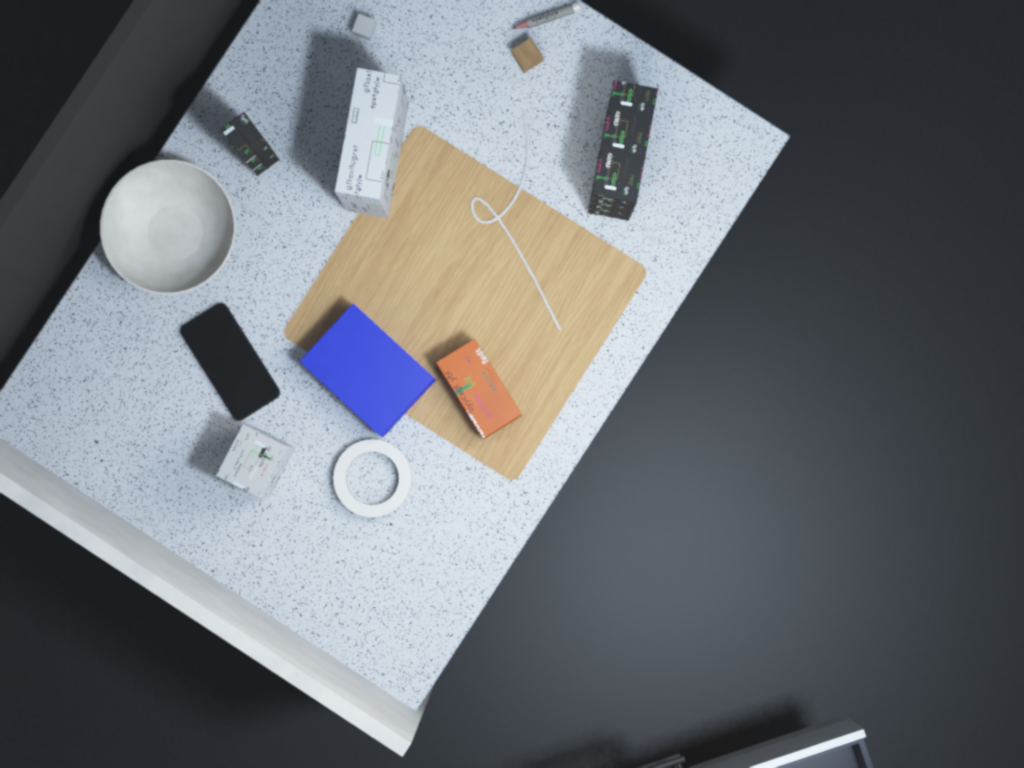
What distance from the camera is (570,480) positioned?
3.596 metres

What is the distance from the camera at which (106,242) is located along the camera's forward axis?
9.497 feet

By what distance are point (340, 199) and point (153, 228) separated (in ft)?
0.998

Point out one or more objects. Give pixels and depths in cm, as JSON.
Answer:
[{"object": "box", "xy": [372, 143], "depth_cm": 275.0}]

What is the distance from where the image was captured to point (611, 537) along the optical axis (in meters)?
3.591

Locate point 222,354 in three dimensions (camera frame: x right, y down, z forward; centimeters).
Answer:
(-41.1, -4.2, 293.7)

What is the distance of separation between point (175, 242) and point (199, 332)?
134 millimetres

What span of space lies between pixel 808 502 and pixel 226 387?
1151 mm

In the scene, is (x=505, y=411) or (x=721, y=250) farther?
(x=721, y=250)

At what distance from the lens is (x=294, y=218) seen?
9.691ft

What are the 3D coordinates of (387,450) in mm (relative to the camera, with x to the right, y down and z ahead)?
(-176, 94, 2914)

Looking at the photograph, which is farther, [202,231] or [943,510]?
[943,510]

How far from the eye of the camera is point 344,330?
9.454 feet

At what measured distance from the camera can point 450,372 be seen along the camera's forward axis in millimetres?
2869

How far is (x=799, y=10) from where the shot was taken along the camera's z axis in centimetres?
363.4

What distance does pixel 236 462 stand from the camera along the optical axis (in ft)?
9.221

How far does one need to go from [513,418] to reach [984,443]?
1.101 metres

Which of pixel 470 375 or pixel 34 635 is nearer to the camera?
pixel 470 375
